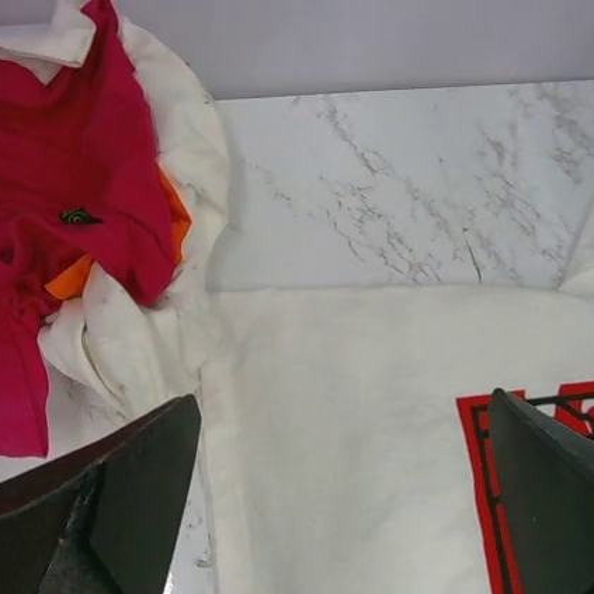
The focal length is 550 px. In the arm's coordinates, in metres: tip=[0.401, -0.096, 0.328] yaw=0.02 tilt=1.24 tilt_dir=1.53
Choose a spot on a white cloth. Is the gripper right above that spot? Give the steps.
White cloth: at (353, 572)
Spot straight below the gripper: (275, 500)
Error right in the picture ≈ 0.064 m
Error up in the picture ≈ -0.054 m
Picture right, in the arm's axes = (cos(yaw), sin(yaw)) = (cos(0.02), sin(0.02)) = (1.000, 0.020)
Picture up, in the arm's axes = (-sin(yaw), cos(yaw)) = (-0.020, 1.000)
Move = error right * picture right + error up * picture up = 0.064 * (1.000, 0.020) + (-0.054) * (-0.020, 1.000) = (0.065, -0.053) m
Target = tip + move = (0.401, -0.096) + (0.065, -0.053) = (0.466, -0.149) m
Distance to move = sqrt(0.065^2 + (-0.053)^2) = 0.084 m
Lined up (within 0.02 m)? 0.084 >= 0.02, so no
